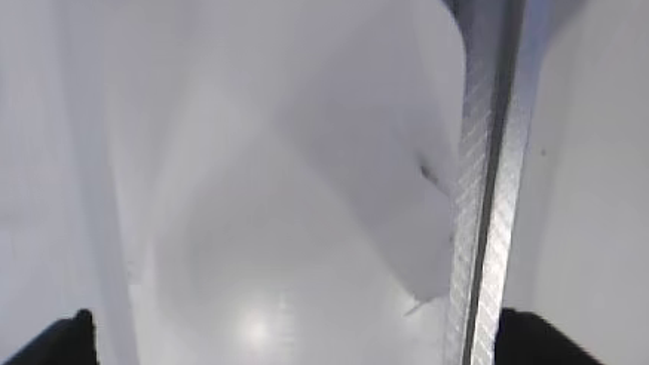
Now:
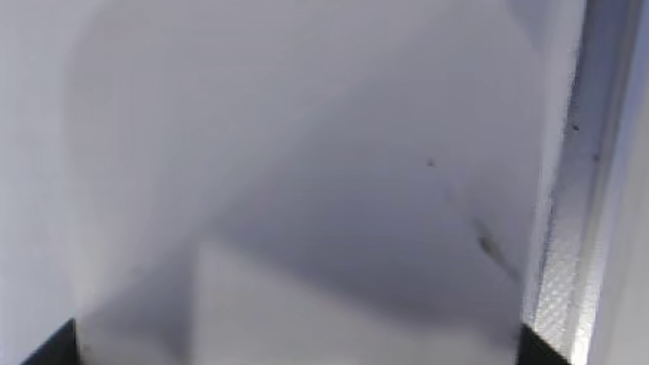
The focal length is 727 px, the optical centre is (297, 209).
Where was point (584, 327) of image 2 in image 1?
[508, 210]
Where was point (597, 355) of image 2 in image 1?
[530, 246]
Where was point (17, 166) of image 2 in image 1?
out of view
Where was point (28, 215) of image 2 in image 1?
out of view
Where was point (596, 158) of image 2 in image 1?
out of view
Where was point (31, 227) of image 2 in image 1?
out of view
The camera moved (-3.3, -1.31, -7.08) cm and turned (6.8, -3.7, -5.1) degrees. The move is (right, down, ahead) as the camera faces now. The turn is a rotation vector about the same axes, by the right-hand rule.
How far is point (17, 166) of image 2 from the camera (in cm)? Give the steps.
Same point in image 1: out of view, so can't triangulate
Estimated depth ≈ 23.6 cm
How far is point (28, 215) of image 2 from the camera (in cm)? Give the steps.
Same point in image 1: out of view, so can't triangulate
Estimated depth ≈ 24.3 cm
